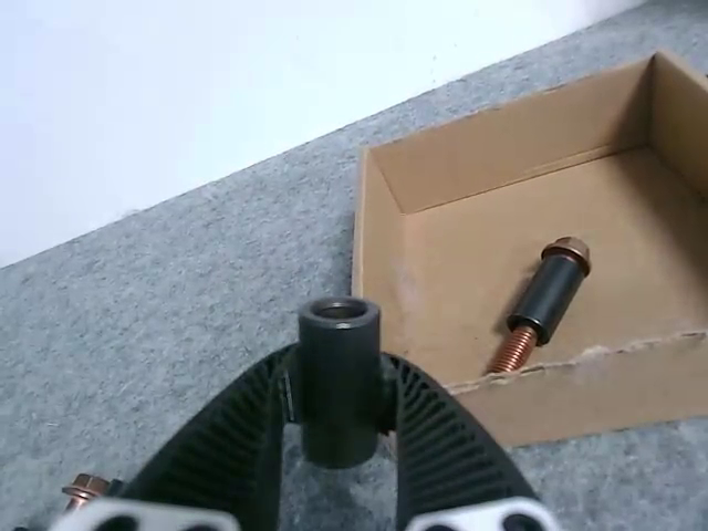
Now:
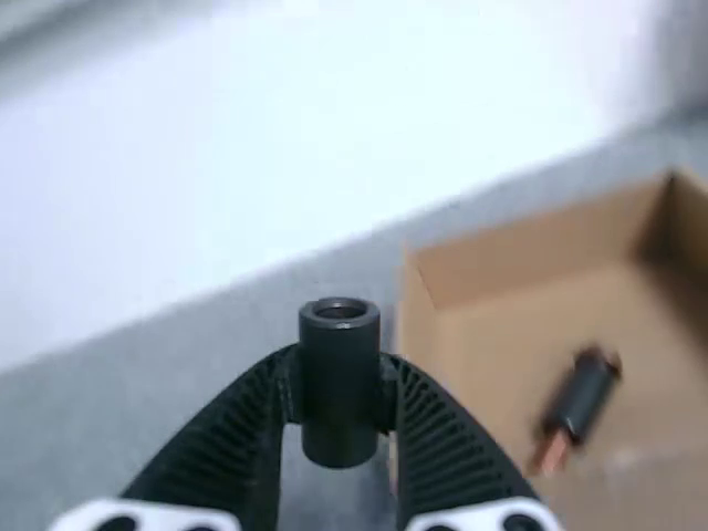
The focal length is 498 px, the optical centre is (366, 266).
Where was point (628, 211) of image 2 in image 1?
[605, 97]
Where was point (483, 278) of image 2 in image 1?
[450, 175]
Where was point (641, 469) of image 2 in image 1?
[608, 360]
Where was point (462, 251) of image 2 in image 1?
[428, 146]
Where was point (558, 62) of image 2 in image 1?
out of view
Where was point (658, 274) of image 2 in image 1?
[632, 165]
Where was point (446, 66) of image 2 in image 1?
out of view
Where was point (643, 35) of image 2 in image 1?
out of view
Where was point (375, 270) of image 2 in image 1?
[337, 172]
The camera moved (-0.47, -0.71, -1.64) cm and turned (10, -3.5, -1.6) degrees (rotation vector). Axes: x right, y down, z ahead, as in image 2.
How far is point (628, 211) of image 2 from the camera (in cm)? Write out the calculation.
In image 1: (605, 97)
Lens distortion: small
Without the rotation = (605, 97) rotated by (-10, 3.5, 1.6) degrees = (636, 193)
Disparity in y = 193 - 211 = -18 px
Pixels from centre = 193 - 266 = -73 px
Depth = (focal length * move down - pixels from centre * move ahead) / disparity = (498 * (-0.71) - (-73) * (-1.64)) / (-18) = (-353.58 - 119.72) / (-18) = -473.3 / (-18) = 26.3 cm
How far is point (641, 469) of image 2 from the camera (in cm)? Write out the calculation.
In image 1: (608, 360)
Lens distortion: small
Without the rotation = (608, 360) rotated by (-10, 3.5, 1.6) degrees = (657, 467)
Disparity in x = 657 - 641 = 16 px
Pixels from centre = 657 - 366 = 291 px
Depth = (focal length * move right - pixels from centre * move ahead) / disparity = (498 * (-0.47) - 291 * (-1.64)) / 16 = (-234.06 - (-477.24)) / 16 = 243.18 / 16 = 15.2 cm
